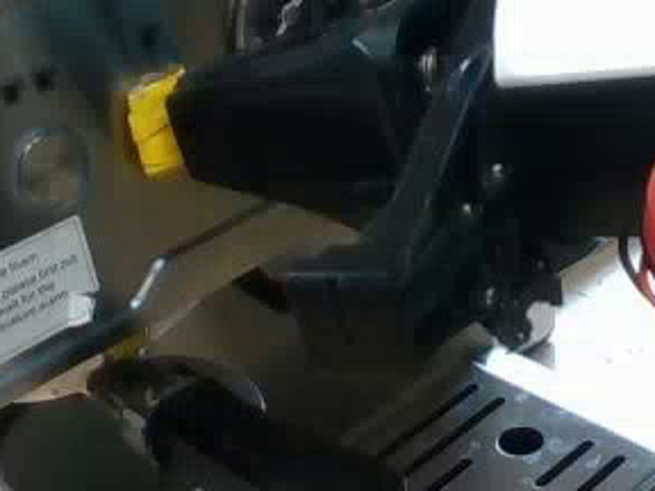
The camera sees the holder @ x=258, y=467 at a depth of 12.8 inches.
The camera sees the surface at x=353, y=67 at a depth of 10.9 inches.
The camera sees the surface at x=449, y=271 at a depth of 9.7 inches.
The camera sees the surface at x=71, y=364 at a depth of 12.6 inches.
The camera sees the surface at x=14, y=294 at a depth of 11.9 inches.
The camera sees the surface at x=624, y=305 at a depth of 28.2 inches.
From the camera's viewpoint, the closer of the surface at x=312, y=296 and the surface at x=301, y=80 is the surface at x=312, y=296.
